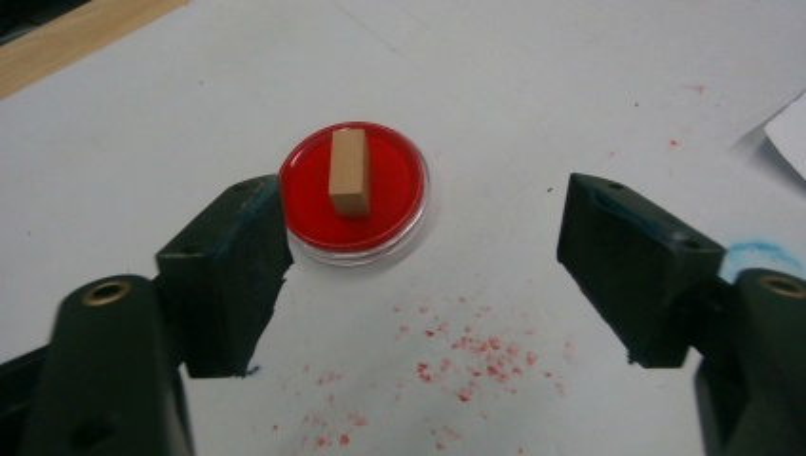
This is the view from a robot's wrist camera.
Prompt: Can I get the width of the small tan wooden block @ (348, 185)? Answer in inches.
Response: I'd put it at 0.6 inches.

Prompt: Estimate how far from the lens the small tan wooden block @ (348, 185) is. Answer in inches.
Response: Estimated at 7.1 inches.

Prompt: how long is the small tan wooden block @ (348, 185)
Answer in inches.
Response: 1.6 inches.

